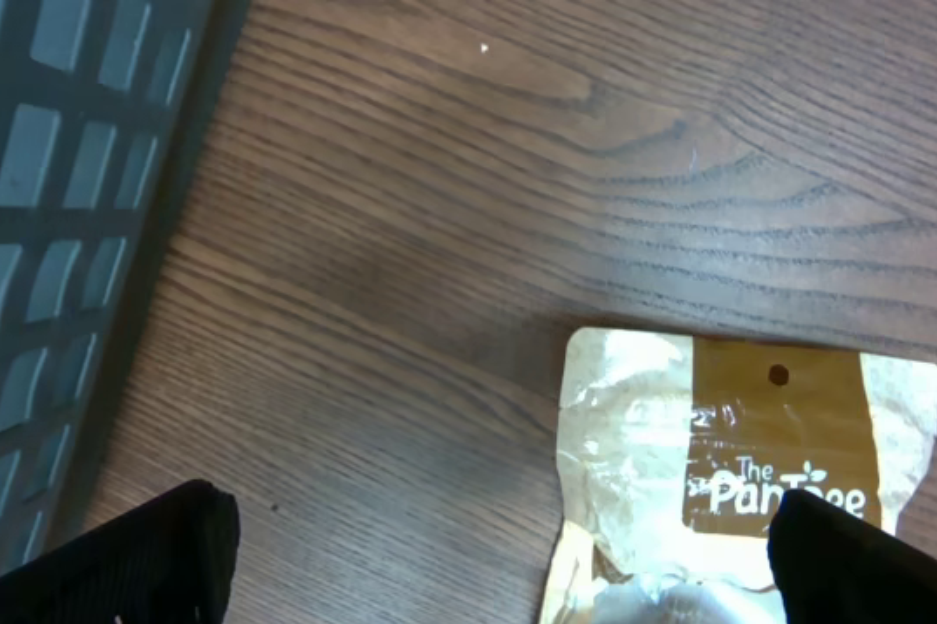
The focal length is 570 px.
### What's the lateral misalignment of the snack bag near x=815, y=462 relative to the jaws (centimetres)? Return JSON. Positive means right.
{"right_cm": 11.0}

